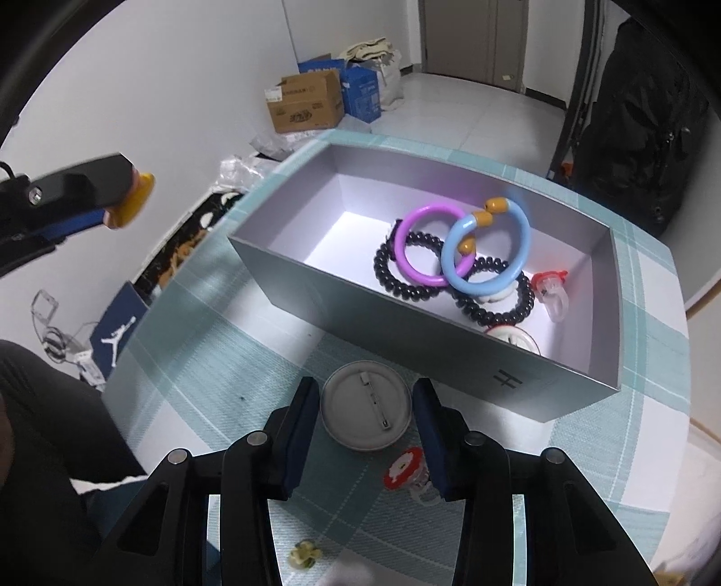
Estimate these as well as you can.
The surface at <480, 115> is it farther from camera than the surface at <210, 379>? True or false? true
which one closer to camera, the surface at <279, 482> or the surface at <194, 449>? The surface at <279, 482> is the nearer one.
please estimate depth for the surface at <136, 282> The camera is 71.9 centimetres from the surface at <136, 282>.
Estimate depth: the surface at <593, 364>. It's roughly 9.0 centimetres from the lens.
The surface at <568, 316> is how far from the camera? It's roughly 13.3 centimetres from the lens.
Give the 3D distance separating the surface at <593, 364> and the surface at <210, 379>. That's roughly 20.7 centimetres.
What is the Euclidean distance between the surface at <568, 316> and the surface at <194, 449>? They're about 23.7 centimetres apart.
